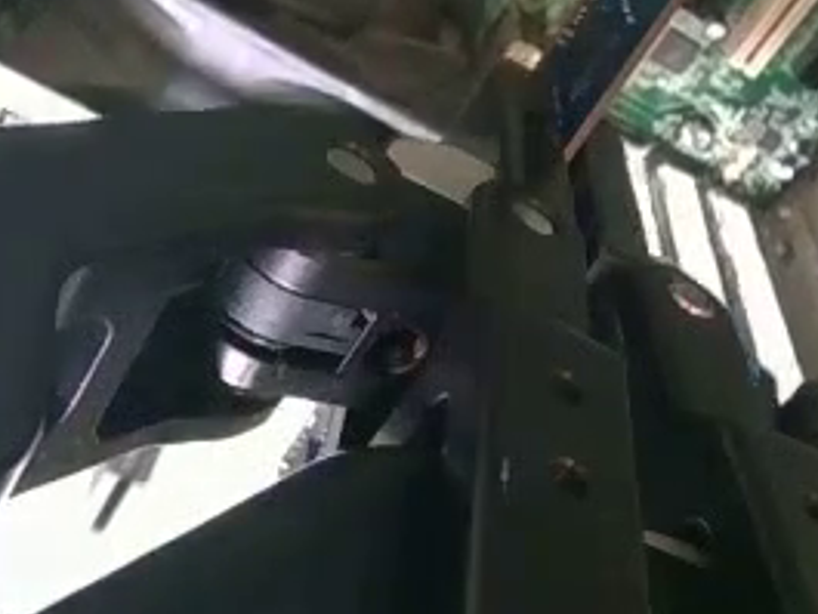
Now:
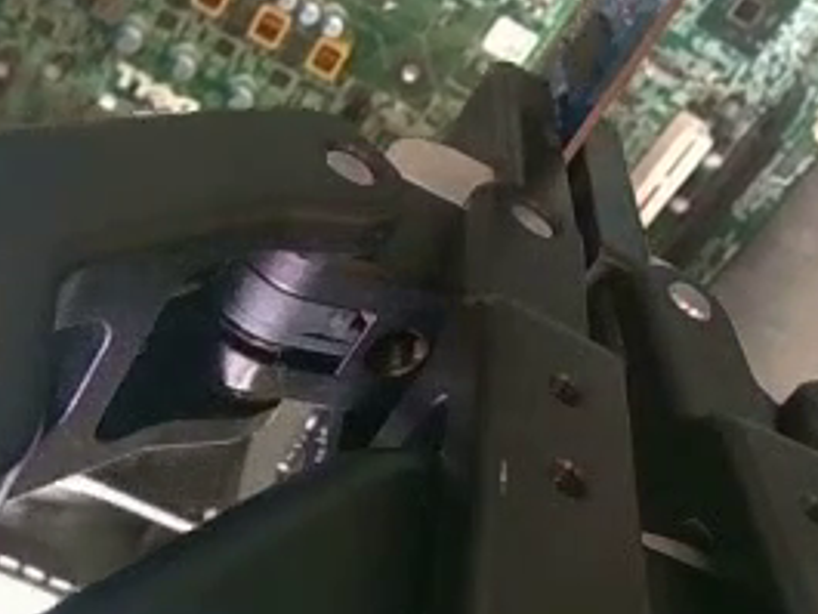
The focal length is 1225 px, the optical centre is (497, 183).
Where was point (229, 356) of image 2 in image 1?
on the gripper
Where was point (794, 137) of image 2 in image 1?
out of view
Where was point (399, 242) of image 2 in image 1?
on the gripper
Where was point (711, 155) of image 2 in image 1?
out of view
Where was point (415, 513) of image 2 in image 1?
on the gripper
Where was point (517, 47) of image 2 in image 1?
out of view
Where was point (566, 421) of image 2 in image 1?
on the gripper
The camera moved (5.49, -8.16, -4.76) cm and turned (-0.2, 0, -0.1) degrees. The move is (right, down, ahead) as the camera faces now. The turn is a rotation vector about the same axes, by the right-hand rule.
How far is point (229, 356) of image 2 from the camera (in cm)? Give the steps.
In image 1: it moves with the camera, so can't triangulate
Depth by eye ~ 10.8 cm
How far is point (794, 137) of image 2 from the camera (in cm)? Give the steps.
In image 1: out of view, so can't triangulate
Depth by eye ~ 37.1 cm
